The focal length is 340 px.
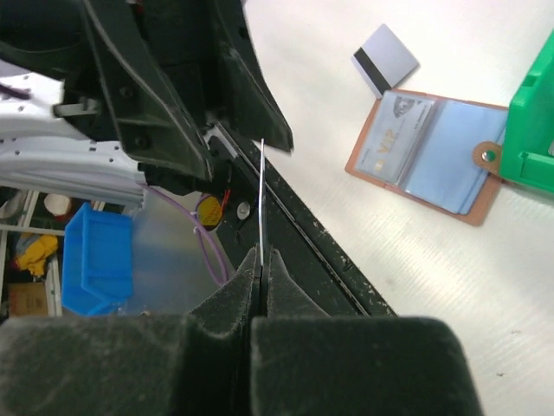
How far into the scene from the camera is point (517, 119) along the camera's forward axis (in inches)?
8.82

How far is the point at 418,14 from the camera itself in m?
0.368

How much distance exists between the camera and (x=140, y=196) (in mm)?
827

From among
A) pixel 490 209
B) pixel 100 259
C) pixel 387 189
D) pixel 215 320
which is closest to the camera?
pixel 215 320

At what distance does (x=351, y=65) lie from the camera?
1.398 feet

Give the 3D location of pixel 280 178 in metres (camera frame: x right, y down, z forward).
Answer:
(0.002, -0.045, 0.492)

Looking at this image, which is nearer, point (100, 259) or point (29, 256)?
point (100, 259)

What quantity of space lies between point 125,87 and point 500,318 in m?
0.320

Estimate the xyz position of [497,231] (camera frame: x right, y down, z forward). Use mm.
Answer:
(183, 18, 283)

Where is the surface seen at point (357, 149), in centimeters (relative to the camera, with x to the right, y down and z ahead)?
(9.1, -7.0, 39.4)

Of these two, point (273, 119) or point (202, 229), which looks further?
point (202, 229)

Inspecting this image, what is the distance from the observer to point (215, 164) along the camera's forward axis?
56.7 cm

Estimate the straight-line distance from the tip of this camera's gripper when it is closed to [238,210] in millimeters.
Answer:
394

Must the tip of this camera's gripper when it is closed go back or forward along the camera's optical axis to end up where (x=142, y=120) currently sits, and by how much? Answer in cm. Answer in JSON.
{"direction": "forward", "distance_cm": 4.6}

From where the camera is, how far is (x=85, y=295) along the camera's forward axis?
81.1 cm

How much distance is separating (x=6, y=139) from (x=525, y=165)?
20.94 inches

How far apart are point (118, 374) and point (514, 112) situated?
10.59 inches

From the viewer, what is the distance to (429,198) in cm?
31.8

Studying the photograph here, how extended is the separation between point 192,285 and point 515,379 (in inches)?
19.19

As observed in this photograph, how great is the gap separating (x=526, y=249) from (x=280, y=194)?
0.301m

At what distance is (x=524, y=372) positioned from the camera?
257 mm

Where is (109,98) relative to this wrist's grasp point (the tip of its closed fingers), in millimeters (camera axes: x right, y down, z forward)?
(-88, -82, 38)

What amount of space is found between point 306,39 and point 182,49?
0.339m

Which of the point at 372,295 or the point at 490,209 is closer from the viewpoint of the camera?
the point at 490,209

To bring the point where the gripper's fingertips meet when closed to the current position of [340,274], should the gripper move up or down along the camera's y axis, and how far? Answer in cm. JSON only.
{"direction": "down", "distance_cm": 5.5}

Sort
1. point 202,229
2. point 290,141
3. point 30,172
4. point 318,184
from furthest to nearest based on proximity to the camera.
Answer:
1. point 30,172
2. point 202,229
3. point 318,184
4. point 290,141

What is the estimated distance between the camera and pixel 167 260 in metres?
0.694
